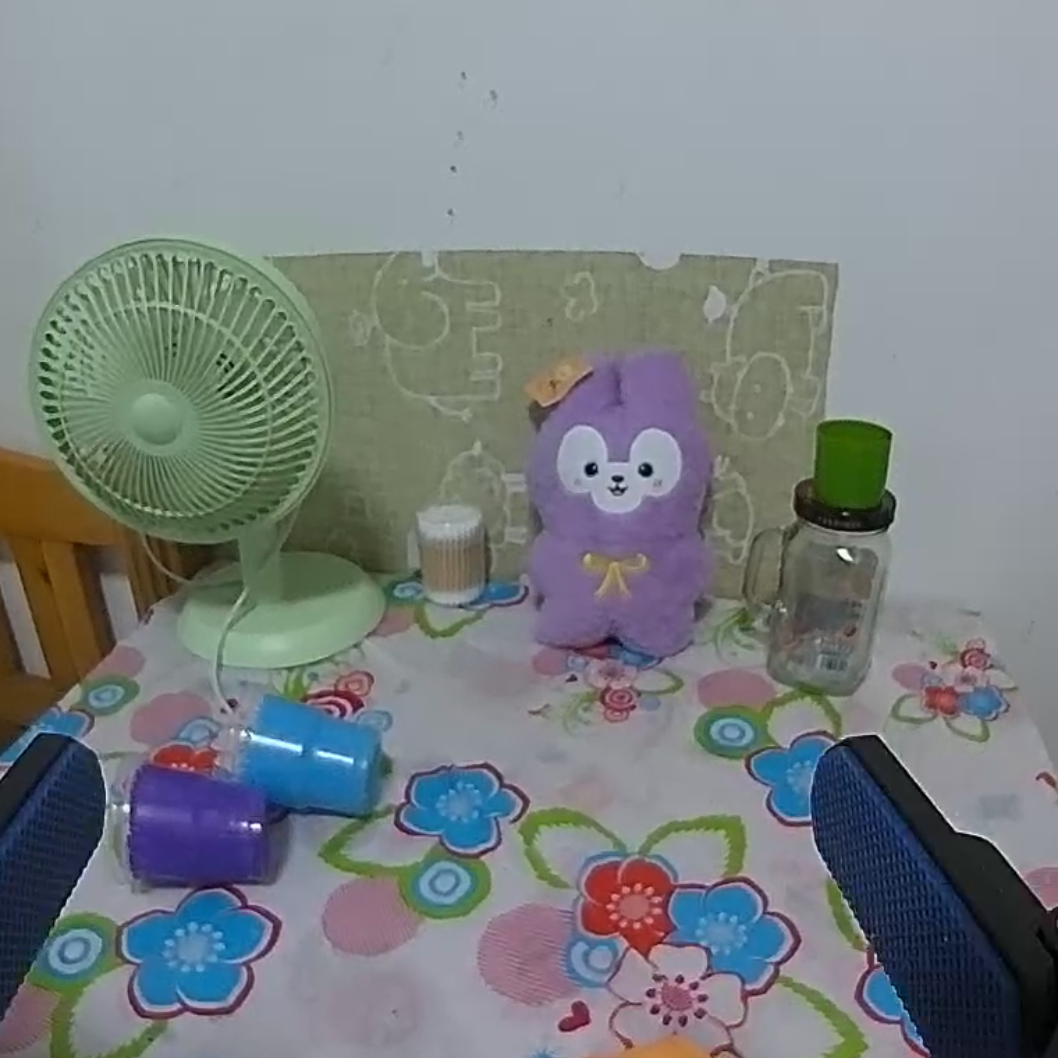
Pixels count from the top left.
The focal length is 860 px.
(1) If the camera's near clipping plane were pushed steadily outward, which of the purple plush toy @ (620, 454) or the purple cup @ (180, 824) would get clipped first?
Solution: the purple cup
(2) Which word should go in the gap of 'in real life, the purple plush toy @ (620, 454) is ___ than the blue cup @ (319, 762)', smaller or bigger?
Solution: bigger
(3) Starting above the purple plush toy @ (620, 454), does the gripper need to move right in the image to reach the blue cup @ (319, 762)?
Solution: no
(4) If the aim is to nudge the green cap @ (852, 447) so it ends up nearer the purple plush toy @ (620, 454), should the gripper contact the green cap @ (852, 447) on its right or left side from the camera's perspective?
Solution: right
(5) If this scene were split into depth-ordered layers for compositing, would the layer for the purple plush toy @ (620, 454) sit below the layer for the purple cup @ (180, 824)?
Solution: yes
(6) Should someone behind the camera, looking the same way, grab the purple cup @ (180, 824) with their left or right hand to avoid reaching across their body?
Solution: left
